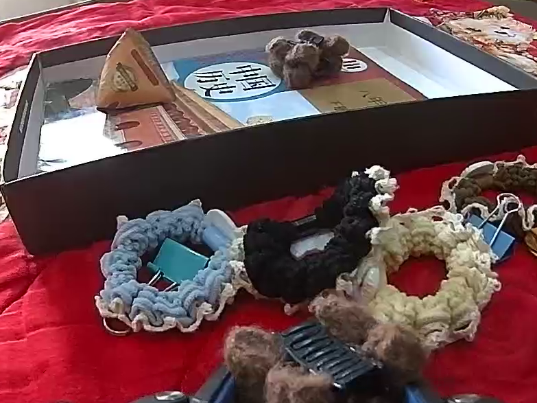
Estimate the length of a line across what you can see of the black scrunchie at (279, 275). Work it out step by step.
Real span ≈ 5.1 cm
Edges: (247, 276), (374, 217)
Apparent span = √((374 − 247)² + (276 − 217)²) = 140 px
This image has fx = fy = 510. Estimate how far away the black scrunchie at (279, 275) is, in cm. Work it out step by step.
Distance from the camera = focal length × real span ÷ apparent span = 510 × 5.1 ÷ 140 = 18.6 cm
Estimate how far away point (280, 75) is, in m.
0.364
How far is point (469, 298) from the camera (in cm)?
18.3
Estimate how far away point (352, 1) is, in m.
0.606
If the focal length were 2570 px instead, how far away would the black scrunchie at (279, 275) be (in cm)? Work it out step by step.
Distance from the camera = focal length × real span ÷ apparent span = 2570 × 5.1 ÷ 140 = 93.6 cm
